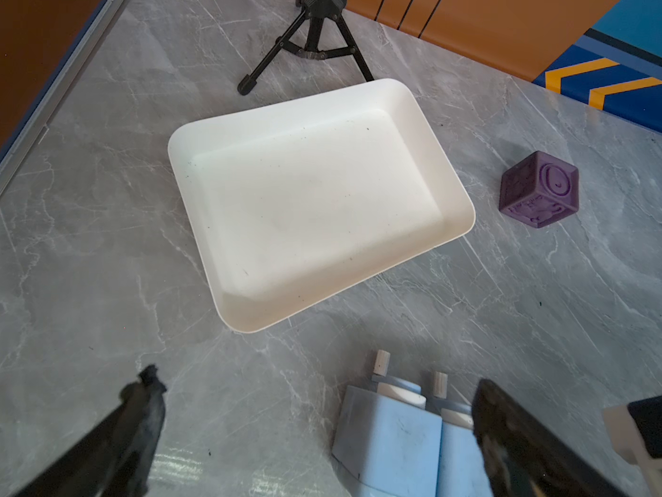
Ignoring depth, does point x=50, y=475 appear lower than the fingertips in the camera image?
Yes
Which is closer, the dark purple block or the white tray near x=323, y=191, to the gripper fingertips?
The white tray
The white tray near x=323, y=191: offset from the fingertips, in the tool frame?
0.1 cm right / 4.5 cm down / 26.1 cm forward
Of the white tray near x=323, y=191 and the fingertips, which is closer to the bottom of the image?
The fingertips
